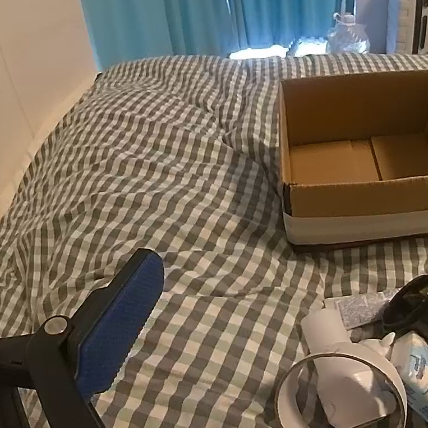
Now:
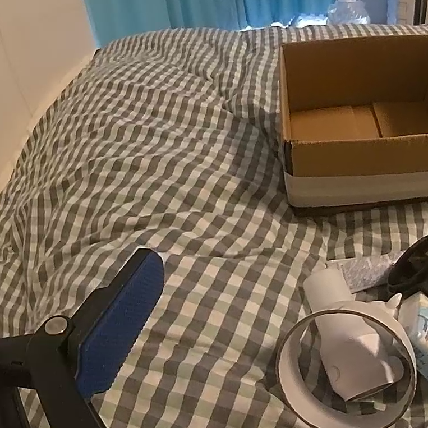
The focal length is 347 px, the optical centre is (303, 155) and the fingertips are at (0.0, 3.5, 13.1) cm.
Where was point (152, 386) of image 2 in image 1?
[158, 419]
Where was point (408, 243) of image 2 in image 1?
[403, 280]
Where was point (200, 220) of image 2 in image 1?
[201, 259]
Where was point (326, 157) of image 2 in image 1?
[324, 198]
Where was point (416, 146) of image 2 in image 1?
[413, 187]
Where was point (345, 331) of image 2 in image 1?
[341, 370]
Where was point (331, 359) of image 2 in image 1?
[328, 396]
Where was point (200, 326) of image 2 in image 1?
[203, 363]
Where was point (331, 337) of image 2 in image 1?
[327, 375]
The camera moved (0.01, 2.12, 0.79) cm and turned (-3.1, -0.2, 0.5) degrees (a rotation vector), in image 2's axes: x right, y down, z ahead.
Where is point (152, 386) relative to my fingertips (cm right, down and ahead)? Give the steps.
Same point in image 1: (158, 419)
Lens distortion: too large to triangulate
Depth by eye ≈ 15.1 cm
Right of the camera ≈ -8.6 cm
Down from the camera ≈ 13.2 cm
Offset = (right, down, depth) - fingertips = (-8.6, 13.2, 15.1) - (0.0, 3.5, 13.1) = (-8.6, 9.7, 2.0) cm
If I closed now, would that point be between the fingertips? no
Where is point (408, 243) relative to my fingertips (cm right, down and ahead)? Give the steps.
Same point in image 1: (403, 280)
Lens distortion: too large to triangulate
Depth by eye ≈ 32.1 cm
Right of the camera ≈ 10.3 cm
Down from the camera ≈ 8.6 cm
Offset = (right, down, depth) - fingertips = (10.3, 8.6, 32.1) - (0.0, 3.5, 13.1) = (10.3, 5.1, 19.0) cm
If I closed now, would that point be between the fingertips? no
